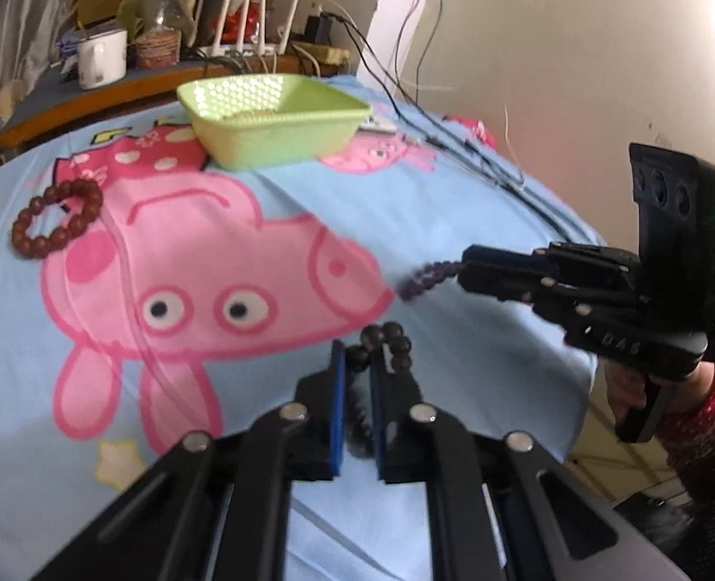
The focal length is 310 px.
Pixel (x=407, y=123) and the router @ (x=248, y=49) sit about 357 mm from each other.
In the comparison between the wall @ (x=580, y=59) and the router @ (x=248, y=49), the closer to the camera is the wall.
Pixel (x=546, y=240) is at a depth of 300 mm.
The segment joining the wall @ (x=580, y=59) and pixel (x=200, y=98) has a length of 613 mm.
The distance between the camera and pixel (x=405, y=525) comes out to 108 mm.
The estimated depth of pixel (x=200, y=98) from the camera is 271 mm.
The distance from pixel (x=500, y=500) to pixel (x=405, y=525) is 74 mm.
The segment joining pixel (x=392, y=541) and pixel (x=546, y=240) has a length of 321 mm.
